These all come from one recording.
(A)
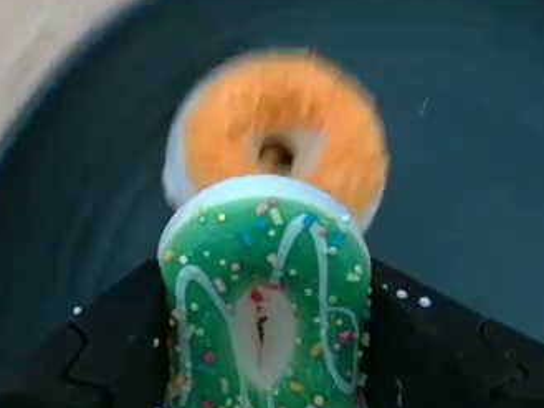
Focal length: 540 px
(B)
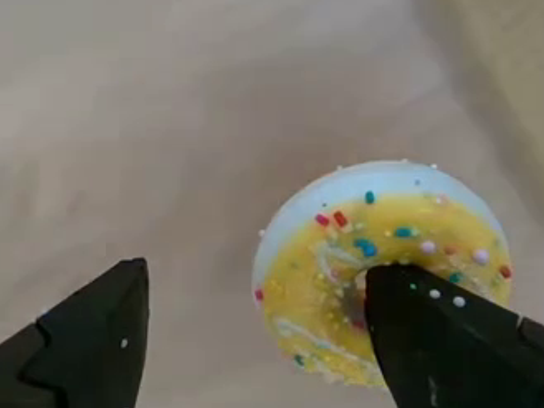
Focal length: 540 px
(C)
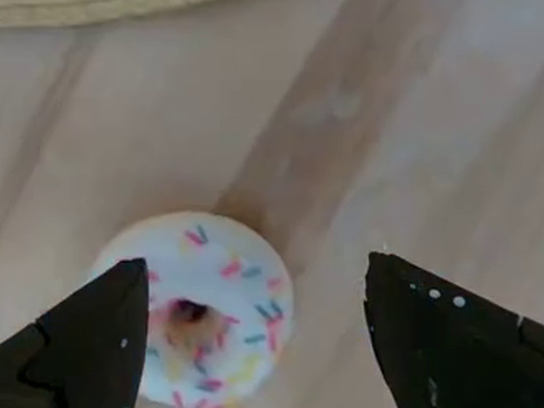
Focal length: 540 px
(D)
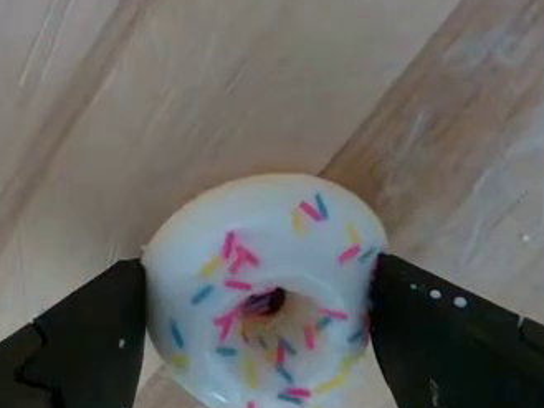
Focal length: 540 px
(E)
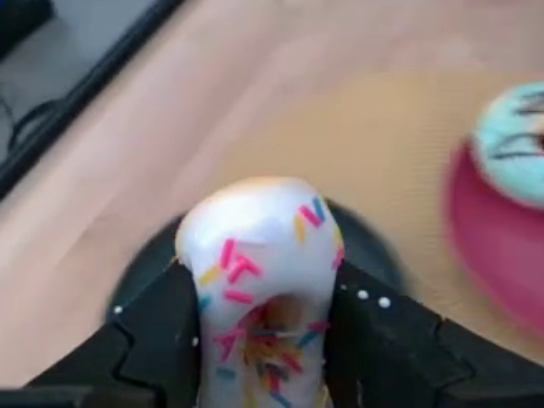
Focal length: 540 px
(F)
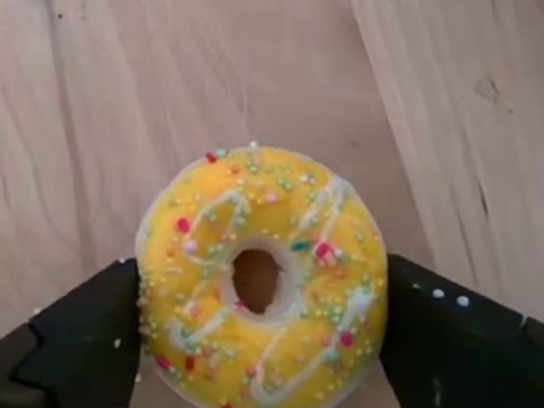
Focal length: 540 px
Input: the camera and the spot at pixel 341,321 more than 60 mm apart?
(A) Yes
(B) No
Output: (A)
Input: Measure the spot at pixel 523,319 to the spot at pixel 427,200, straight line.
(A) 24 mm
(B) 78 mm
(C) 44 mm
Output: (C)
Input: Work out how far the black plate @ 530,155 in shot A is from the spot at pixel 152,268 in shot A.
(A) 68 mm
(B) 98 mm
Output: (B)
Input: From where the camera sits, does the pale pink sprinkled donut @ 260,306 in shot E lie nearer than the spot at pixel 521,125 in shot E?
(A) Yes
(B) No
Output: (A)
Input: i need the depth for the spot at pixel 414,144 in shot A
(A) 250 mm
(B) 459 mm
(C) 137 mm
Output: (C)
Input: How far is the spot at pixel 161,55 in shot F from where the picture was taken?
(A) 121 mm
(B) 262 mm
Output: (A)
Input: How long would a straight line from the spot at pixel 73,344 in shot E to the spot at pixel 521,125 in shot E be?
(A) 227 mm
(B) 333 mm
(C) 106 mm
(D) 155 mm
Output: (B)
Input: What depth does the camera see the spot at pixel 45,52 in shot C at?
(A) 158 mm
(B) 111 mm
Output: (B)
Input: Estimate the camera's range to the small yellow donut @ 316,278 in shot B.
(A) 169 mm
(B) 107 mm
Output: (B)
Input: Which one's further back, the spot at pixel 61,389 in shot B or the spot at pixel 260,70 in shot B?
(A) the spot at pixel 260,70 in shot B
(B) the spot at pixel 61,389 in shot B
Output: (A)
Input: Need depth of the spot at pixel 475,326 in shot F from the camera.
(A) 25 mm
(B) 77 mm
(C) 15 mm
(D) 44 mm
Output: (B)
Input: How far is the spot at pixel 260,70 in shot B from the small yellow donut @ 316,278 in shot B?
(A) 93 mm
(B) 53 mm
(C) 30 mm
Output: (B)
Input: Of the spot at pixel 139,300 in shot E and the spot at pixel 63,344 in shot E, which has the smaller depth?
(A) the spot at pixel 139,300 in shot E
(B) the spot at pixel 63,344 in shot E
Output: (A)
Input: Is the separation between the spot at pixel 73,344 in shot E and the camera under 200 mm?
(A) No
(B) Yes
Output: (A)
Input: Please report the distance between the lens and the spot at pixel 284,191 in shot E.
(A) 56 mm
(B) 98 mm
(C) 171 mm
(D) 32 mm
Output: (B)
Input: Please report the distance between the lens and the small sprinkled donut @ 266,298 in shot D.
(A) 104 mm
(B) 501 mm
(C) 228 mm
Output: (A)
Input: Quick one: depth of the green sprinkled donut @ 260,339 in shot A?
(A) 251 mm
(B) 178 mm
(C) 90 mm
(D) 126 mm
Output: (C)
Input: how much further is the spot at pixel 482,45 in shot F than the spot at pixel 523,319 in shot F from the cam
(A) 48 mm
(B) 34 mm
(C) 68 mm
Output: (A)
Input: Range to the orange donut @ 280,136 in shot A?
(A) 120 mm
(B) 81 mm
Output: (A)
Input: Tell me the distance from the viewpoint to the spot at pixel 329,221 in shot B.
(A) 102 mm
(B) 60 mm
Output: (A)
